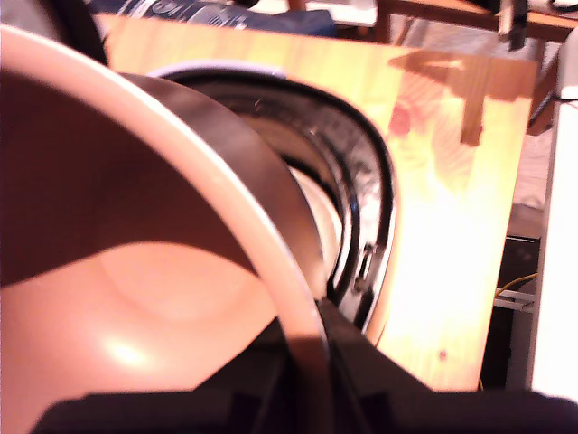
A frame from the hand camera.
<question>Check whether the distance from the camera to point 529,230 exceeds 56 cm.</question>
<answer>yes</answer>
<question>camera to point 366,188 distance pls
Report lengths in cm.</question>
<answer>around 27.4 cm</answer>
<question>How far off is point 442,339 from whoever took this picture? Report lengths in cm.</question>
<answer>around 40.1 cm</answer>
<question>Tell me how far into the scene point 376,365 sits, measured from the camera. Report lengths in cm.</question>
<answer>around 8.7 cm</answer>
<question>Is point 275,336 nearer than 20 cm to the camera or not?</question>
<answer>yes</answer>
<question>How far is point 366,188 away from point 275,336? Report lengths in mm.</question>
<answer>around 185 mm</answer>
